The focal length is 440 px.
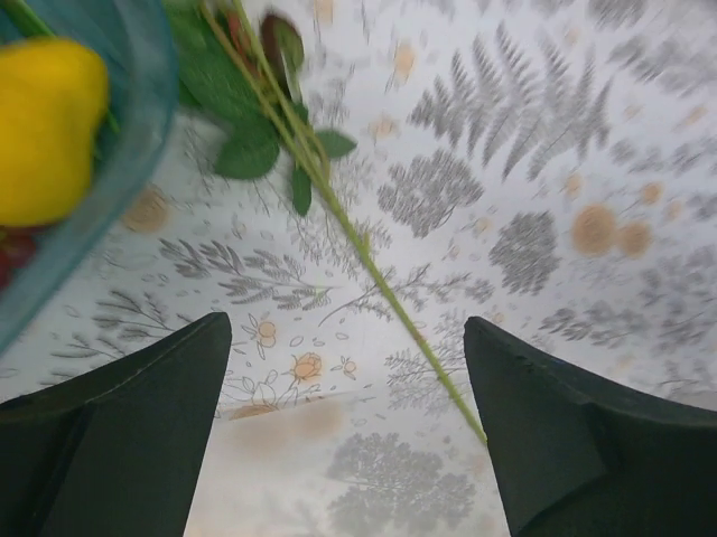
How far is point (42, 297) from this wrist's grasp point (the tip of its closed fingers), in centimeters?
12.7

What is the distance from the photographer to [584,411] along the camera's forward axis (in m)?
0.075

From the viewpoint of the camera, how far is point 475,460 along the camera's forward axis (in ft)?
1.138

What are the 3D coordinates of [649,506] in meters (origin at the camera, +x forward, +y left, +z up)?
(0.062, -0.043, -0.033)

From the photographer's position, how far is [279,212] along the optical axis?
10.84 inches

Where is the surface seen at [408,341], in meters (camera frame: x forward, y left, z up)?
(0.313, -0.042, -0.049)

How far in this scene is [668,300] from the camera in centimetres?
36.5

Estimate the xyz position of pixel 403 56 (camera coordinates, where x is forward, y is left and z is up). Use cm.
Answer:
(27.6, -3.4, 13.7)

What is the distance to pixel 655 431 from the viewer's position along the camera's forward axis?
5.8 centimetres

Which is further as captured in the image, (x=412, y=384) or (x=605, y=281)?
(x=605, y=281)

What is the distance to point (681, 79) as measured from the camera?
329mm

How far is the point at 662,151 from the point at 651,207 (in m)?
0.043

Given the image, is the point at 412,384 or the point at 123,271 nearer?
the point at 123,271

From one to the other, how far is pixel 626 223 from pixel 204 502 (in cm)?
37.4

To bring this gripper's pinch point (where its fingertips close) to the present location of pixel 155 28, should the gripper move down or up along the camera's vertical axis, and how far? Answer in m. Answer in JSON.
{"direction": "up", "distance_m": 0.113}

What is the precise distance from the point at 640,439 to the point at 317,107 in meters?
0.250

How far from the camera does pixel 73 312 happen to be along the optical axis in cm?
25.7

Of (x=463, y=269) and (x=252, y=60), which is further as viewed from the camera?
(x=463, y=269)

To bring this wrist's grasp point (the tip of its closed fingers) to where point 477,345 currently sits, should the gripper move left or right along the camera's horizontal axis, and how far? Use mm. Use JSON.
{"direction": "right", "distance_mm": 41}

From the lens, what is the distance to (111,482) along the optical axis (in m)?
0.078

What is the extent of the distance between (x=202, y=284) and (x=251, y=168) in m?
0.080

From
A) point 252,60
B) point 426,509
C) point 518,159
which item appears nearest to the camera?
point 252,60

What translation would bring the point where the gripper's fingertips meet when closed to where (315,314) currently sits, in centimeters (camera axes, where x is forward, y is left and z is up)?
(14.4, 2.2, -1.0)

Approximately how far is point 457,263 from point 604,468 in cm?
24.8

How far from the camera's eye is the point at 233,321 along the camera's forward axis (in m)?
0.281

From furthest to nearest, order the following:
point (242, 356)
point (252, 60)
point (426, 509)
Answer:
point (426, 509) > point (242, 356) > point (252, 60)

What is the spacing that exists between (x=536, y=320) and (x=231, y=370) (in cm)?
22.8
